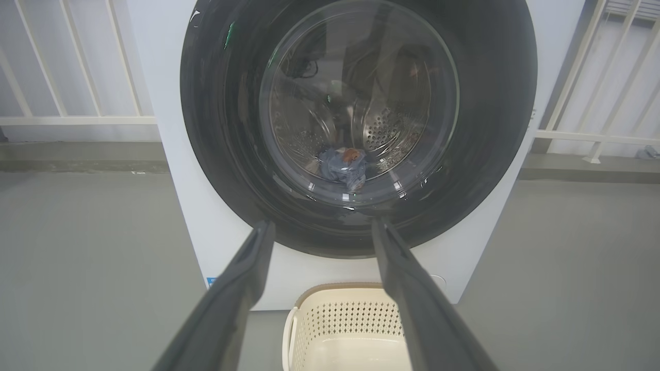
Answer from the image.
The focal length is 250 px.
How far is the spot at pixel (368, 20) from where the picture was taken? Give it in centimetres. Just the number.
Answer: 31.7
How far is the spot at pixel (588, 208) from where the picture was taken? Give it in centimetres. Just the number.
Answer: 112.3
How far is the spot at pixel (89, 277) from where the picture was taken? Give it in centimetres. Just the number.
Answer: 66.9
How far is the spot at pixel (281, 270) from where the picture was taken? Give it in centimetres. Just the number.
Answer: 52.2
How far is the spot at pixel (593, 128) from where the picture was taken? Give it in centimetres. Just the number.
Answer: 131.4
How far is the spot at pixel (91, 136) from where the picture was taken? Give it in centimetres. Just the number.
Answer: 124.9
